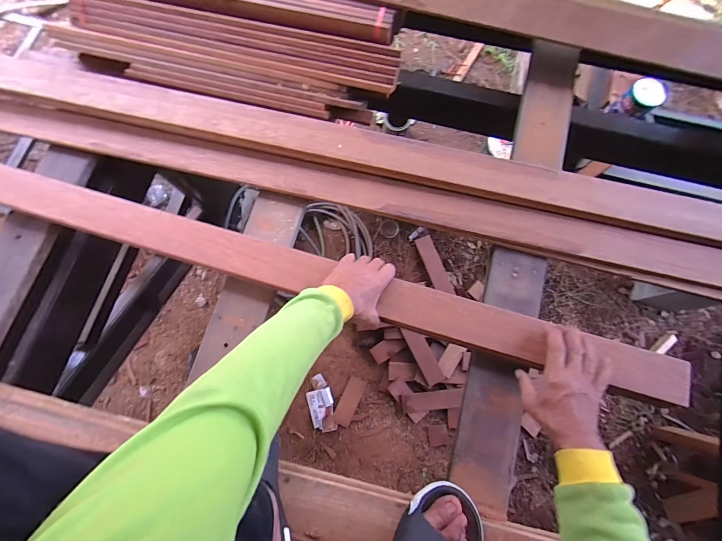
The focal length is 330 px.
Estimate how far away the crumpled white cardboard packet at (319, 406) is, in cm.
119.5
